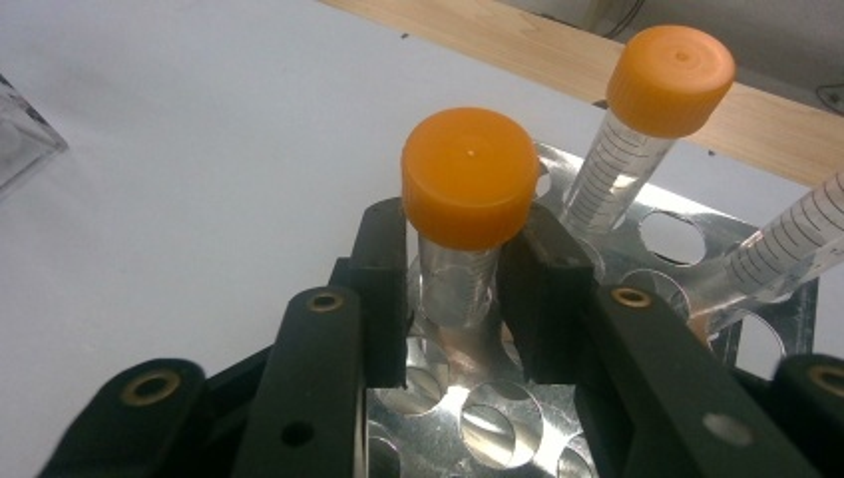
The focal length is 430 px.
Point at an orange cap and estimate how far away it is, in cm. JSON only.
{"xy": [470, 162], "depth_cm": 5.4}
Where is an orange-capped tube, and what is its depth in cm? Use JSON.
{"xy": [675, 68], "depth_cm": 8.1}
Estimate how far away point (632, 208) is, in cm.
12.9
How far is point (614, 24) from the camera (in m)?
1.444
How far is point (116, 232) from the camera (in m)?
0.209
